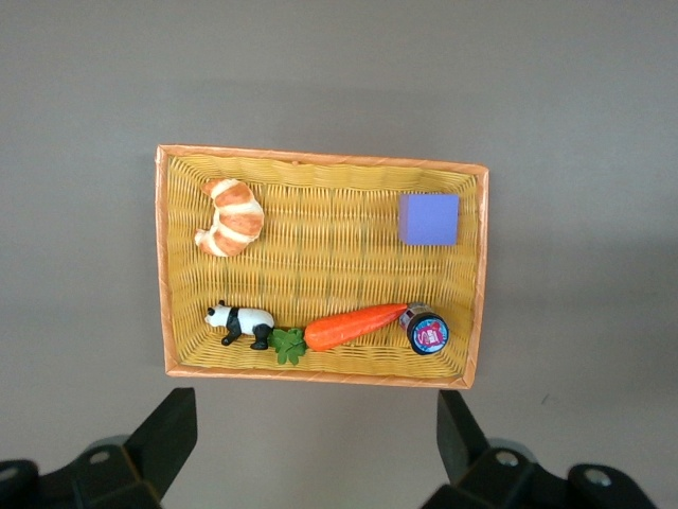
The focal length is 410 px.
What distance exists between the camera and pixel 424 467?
2.022ft

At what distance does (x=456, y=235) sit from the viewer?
0.537m

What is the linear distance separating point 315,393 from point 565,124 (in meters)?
0.507

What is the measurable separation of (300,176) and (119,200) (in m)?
0.246

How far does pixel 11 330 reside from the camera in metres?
0.562

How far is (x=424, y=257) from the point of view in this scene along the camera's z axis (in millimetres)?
560

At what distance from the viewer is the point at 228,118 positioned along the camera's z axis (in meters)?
0.532

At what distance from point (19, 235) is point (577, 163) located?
75.9 cm

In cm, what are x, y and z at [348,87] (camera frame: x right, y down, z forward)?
(0.7, -22.2, 53.1)

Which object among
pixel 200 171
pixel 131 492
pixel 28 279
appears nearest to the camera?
pixel 131 492

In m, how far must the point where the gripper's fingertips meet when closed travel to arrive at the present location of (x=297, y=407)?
0.460

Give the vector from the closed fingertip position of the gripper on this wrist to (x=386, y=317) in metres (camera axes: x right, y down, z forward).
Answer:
(0.069, 0.016, 0.386)

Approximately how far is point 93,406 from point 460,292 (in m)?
0.539

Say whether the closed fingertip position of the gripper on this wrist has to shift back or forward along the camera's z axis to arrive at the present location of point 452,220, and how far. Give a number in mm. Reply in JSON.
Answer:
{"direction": "forward", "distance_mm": 329}

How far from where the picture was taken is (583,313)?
0.589m

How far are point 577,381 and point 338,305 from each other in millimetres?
375

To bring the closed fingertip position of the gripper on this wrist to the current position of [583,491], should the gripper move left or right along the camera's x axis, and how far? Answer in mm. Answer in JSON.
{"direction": "right", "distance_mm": 65}

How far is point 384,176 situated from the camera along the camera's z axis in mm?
512

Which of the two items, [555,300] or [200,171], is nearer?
[200,171]

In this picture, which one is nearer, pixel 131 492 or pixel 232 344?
pixel 131 492

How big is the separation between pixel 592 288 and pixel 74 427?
771 millimetres

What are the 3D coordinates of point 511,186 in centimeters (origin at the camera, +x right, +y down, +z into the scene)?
(23.0, -9.9, 55.7)

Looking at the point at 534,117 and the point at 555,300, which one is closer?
the point at 534,117

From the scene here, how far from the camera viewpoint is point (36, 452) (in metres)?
0.590

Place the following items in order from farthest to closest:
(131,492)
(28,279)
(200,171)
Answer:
(28,279)
(200,171)
(131,492)

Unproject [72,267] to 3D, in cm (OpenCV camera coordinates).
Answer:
(-36.6, 1.2, 55.3)

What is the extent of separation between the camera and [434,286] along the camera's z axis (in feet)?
1.856
